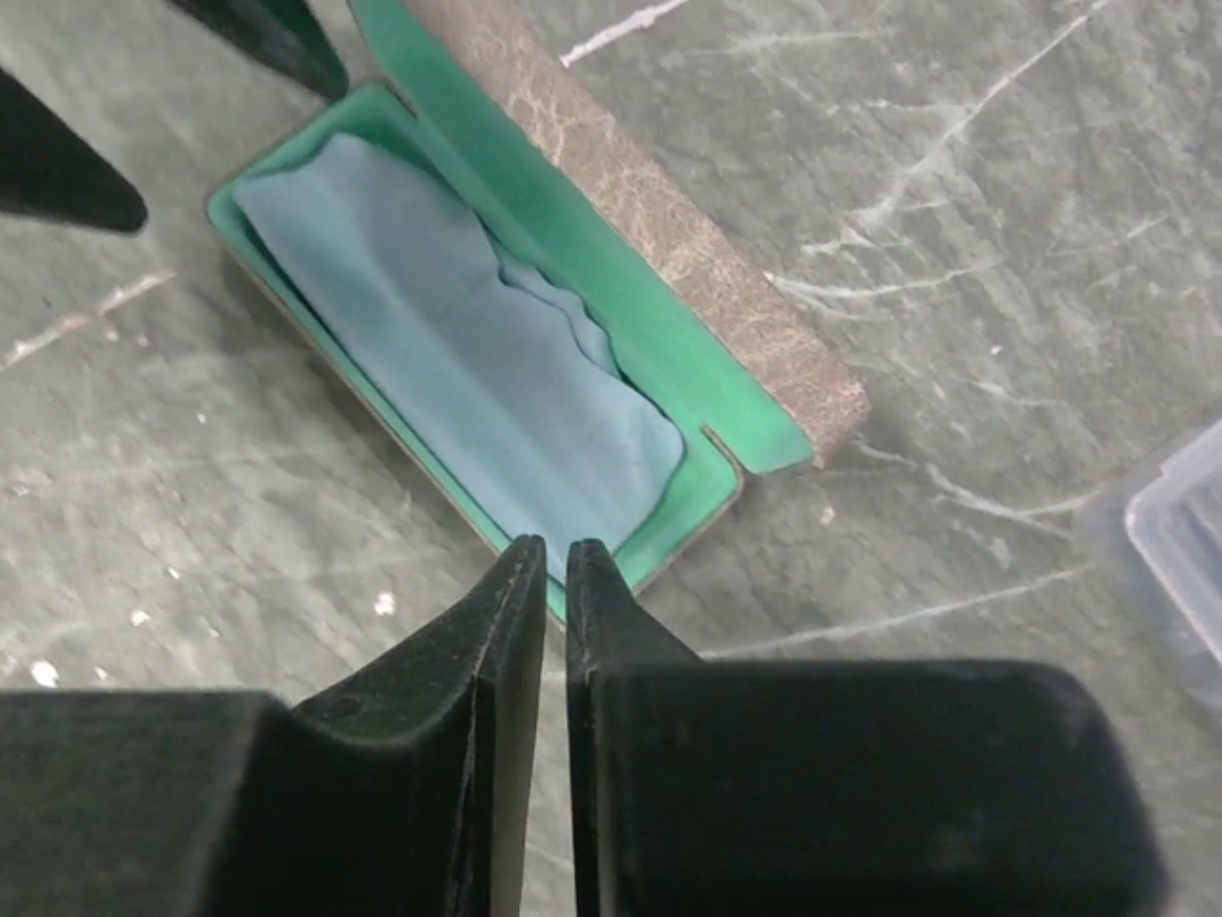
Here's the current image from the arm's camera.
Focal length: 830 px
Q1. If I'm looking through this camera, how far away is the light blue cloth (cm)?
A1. 23.6

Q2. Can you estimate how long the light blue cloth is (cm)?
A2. 13.9

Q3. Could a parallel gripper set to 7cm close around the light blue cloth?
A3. yes

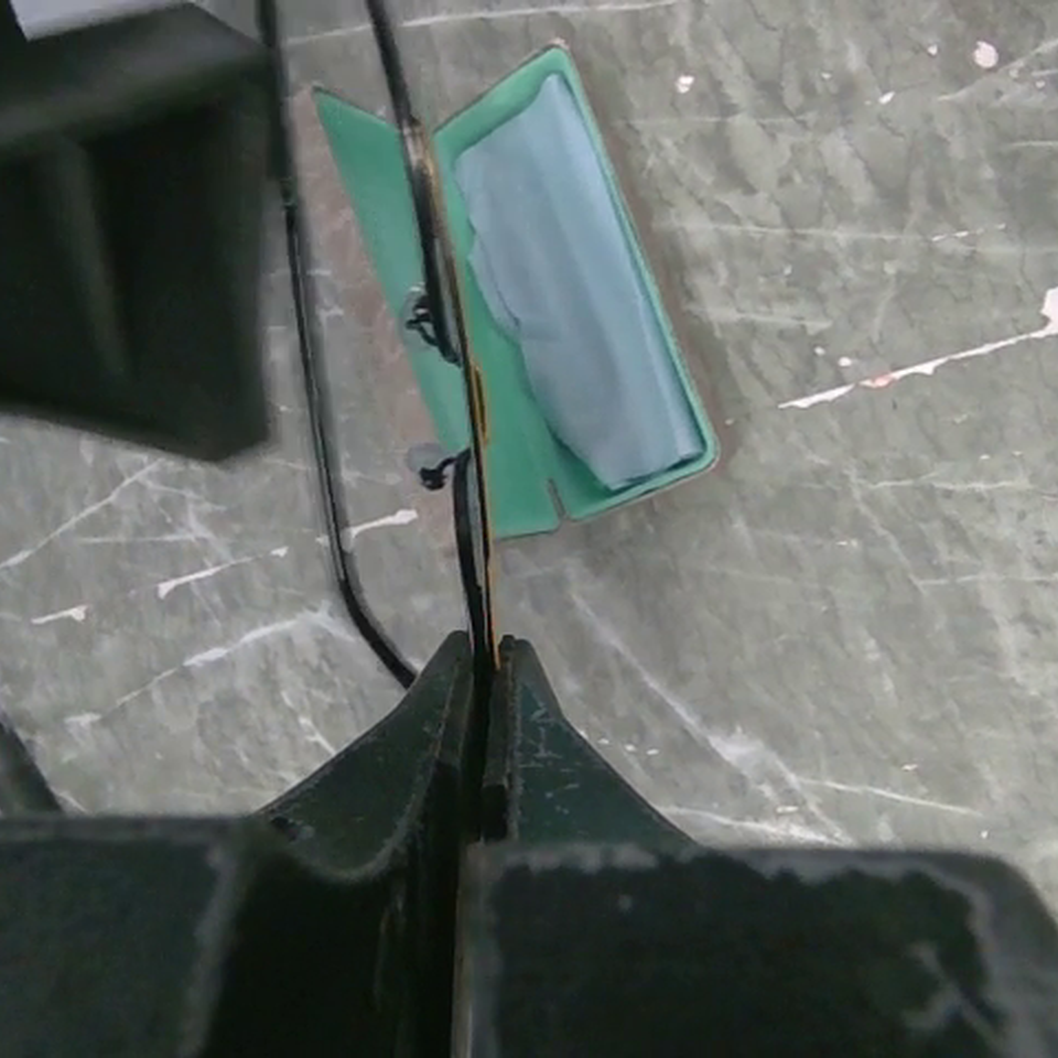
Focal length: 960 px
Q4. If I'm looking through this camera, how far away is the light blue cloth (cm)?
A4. 35.2

